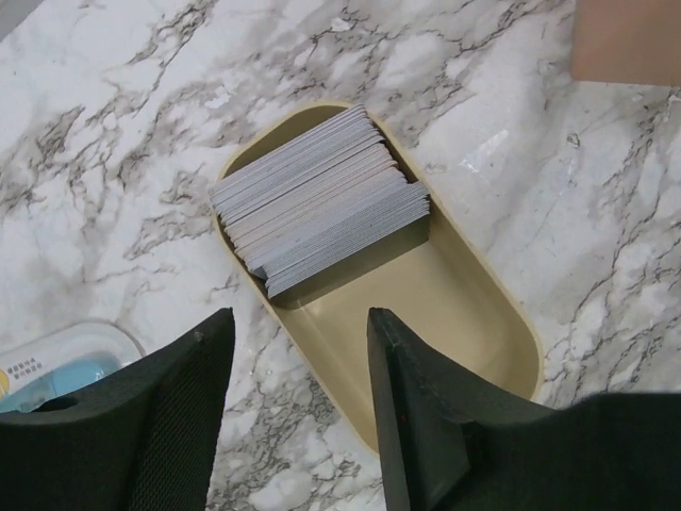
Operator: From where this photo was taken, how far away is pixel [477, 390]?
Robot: 83 mm
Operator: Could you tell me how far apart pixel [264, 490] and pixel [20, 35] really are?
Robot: 328 mm
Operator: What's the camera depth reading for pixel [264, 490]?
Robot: 272 mm
